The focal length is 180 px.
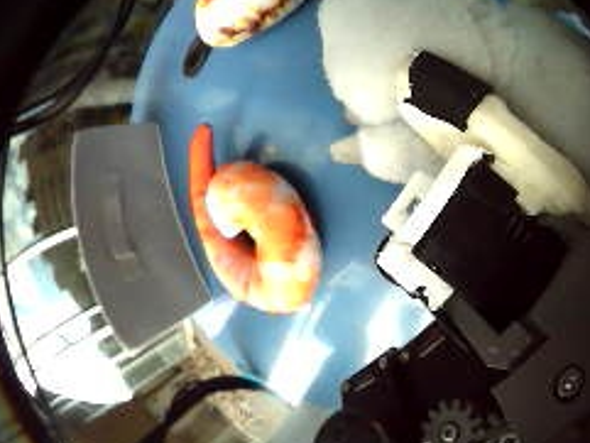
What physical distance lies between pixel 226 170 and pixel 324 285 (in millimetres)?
113

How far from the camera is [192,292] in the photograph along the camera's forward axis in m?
0.255

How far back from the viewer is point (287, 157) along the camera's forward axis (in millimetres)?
134

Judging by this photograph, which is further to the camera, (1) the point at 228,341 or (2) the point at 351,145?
(1) the point at 228,341

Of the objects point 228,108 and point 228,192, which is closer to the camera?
point 228,192

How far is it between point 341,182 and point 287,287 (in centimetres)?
7.4

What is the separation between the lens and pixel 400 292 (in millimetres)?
105

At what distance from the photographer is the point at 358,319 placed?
130 millimetres

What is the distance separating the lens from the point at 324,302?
14.7 cm

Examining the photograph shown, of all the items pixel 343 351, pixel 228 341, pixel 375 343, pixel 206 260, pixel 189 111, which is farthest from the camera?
pixel 228 341

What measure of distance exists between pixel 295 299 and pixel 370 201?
78 mm

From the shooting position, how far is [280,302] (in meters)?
0.115

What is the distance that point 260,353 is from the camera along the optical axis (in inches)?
9.98

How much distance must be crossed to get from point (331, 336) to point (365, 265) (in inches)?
3.46

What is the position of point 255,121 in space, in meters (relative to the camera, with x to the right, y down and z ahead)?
(-0.034, -0.082, 0.143)

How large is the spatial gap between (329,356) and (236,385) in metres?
0.315

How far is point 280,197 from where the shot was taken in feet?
0.363

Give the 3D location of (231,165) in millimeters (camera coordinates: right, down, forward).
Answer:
(-45, -39, 126)

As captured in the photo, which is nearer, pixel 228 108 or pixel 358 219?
pixel 358 219

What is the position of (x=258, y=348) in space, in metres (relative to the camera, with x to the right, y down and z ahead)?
(-0.064, 0.195, 0.251)

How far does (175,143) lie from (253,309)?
0.257 meters

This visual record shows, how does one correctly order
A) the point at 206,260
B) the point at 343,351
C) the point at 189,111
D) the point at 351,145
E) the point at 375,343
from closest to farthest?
the point at 351,145, the point at 375,343, the point at 343,351, the point at 189,111, the point at 206,260

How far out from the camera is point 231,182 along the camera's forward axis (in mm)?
116
